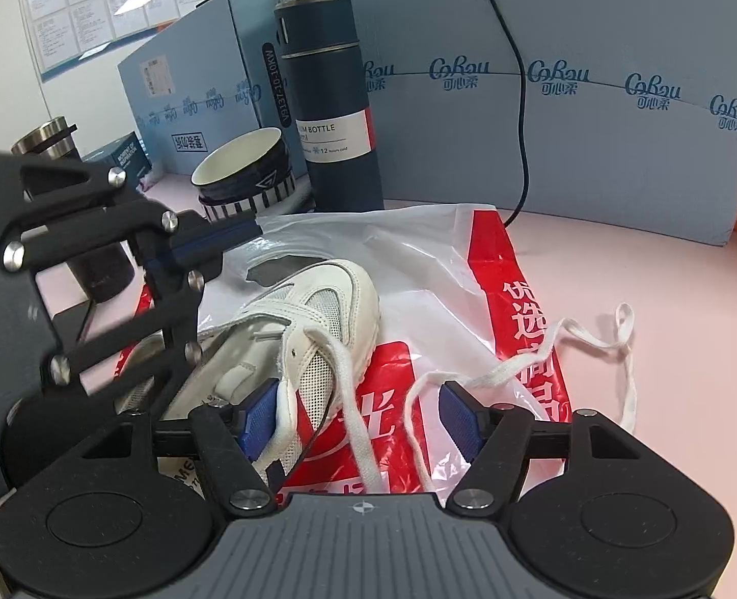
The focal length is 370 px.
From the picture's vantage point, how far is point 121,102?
1.610m

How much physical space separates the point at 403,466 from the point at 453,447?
29 millimetres

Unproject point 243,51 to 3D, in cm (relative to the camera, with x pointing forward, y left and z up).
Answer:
(37.0, 14.9, 29.8)

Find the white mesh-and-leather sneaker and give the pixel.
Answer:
(322, 309)

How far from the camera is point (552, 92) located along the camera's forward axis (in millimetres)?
266

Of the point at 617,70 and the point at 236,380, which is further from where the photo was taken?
the point at 617,70

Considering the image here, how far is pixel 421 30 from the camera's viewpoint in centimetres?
27.5

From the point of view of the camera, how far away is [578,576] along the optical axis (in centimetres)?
3.6

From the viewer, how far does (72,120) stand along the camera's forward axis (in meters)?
1.405

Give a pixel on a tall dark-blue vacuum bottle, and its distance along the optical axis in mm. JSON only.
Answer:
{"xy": [332, 106], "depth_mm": 282}

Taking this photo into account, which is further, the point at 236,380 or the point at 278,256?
the point at 278,256

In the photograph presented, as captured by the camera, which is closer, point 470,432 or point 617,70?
point 470,432

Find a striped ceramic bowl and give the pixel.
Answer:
[260, 200]

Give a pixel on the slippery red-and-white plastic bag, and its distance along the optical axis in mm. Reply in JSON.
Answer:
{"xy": [515, 315], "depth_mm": 234}

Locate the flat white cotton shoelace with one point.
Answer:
[345, 381]

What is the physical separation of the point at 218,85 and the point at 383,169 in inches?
10.70

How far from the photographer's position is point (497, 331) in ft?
0.766

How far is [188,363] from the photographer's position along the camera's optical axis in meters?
0.128

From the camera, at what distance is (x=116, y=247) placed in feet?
1.189

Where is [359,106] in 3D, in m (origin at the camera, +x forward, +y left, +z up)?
(0.291, 0.007, 0.162)

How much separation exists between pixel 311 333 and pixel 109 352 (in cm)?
10.2

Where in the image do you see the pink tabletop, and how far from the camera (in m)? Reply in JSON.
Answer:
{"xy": [678, 289], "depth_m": 0.243}

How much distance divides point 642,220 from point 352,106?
11.68 inches
